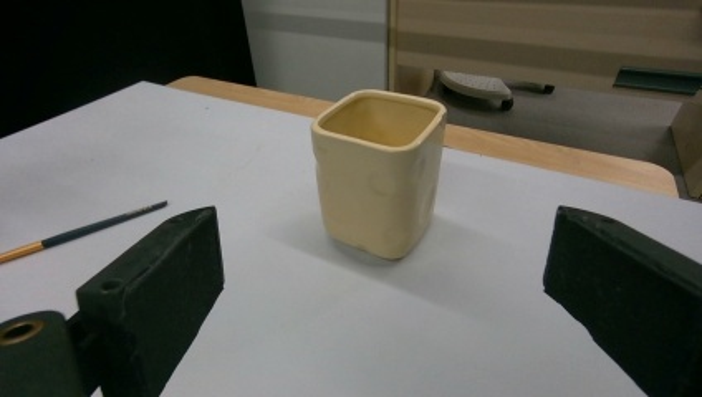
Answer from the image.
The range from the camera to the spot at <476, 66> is 1.372 metres.
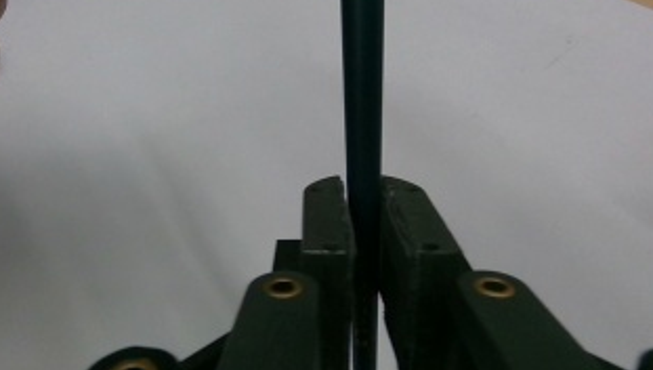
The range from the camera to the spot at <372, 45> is 0.075 metres.
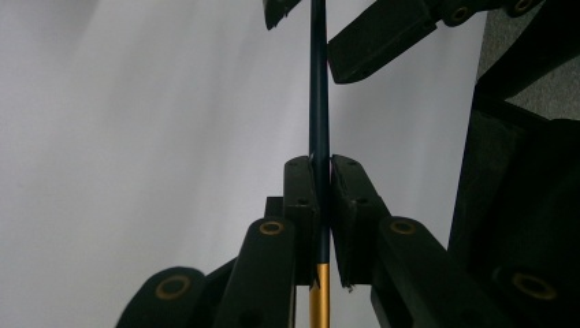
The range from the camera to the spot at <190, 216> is 0.194 metres.
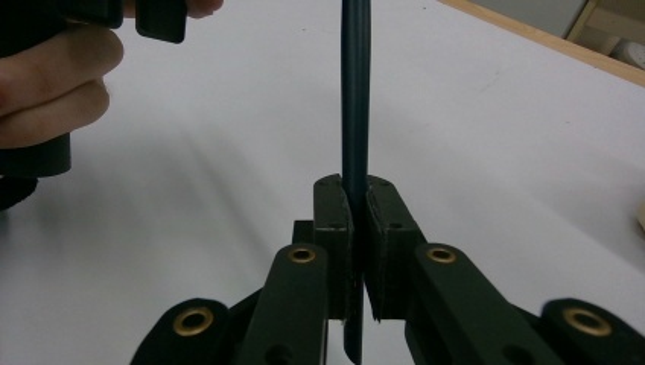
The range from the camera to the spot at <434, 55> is 0.341 metres.
